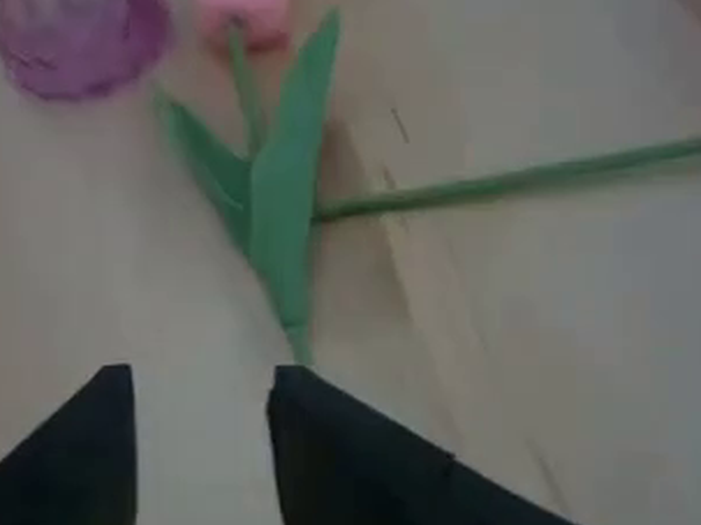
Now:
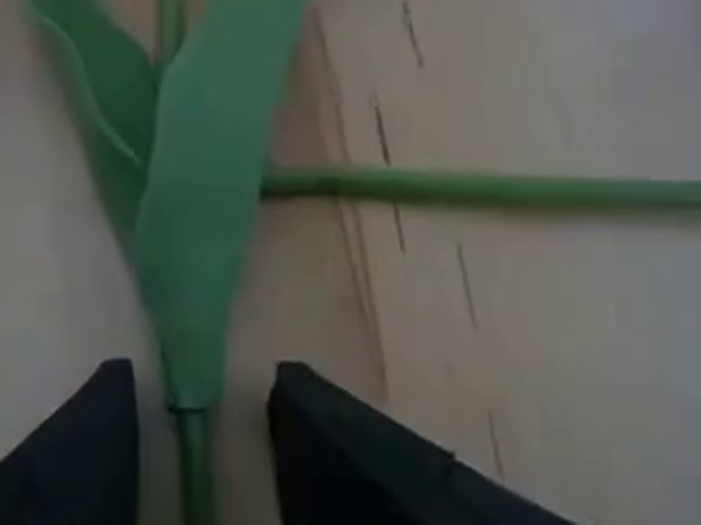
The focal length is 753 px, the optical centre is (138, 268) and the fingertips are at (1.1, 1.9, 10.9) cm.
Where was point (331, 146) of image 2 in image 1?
[361, 192]
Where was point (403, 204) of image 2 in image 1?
[407, 210]
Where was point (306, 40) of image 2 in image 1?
[336, 138]
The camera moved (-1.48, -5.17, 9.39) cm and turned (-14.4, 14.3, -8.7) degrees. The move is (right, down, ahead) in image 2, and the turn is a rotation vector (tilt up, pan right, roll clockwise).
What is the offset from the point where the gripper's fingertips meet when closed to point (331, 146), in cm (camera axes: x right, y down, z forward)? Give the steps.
Match in image 1: (361, 192)
Lens distortion: small
With the camera's turn undone = (361, 192) rotated by (14.4, -14.3, 8.7) degrees = (197, 21)
Parallax in x = 197 - 331 = -134 px
Pixels from centre = 197 - 138 = 59 px
Depth = (focal length * move right - pixels from centre * move ahead) / parallax = (753 * (-1.48) - 59 * 9.39) / (-134) = (-1114.44 - 554.01) / (-134) = -1668.45 / (-134) = 12.5 cm
Right of the camera = (x - centre x) * depth / focal length = (331 - 138) * 12.5 / 753 = 3.2 cm
Down from the camera = (y - centre y) * depth / focal length = (146 - 268) * 12.5 / 753 = -2.0 cm
Offset = (right, down, depth) - fingertips = (3.2, -2.0, 12.5) - (1.1, 1.9, 10.9) = (2.1, -3.9, 1.6) cm
If I closed now, would that point be between the fingertips? no
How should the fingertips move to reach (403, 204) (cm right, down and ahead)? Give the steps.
Match in image 1: (407, 210)
Lens distortion: small
With the camera's turn undone = (407, 210) rotated by (14.4, -14.3, 8.7) degrees = (236, 48)
Parallax in x = 236 - 403 = -167 px
Pixels from centre = 236 - 138 = 98 px
Depth = (focal length * move right - pixels from centre * move ahead) / parallax = (753 * (-1.48) - 98 * 9.39) / (-167) = (-1114.44 - 920.22) / (-167) = -2034.66 / (-167) = 12.2 cm
Right of the camera = (x - centre x) * depth / focal length = (403 - 138) * 12.2 / 753 = 4.3 cm
Down from the camera = (y - centre y) * depth / focal length = (204 - 268) * 12.2 / 753 = -1.0 cm
Offset = (right, down, depth) - fingertips = (4.3, -1.0, 12.2) - (1.1, 1.9, 10.9) = (3.2, -2.9, 1.3) cm
If I closed now, would that point be between the fingertips? no
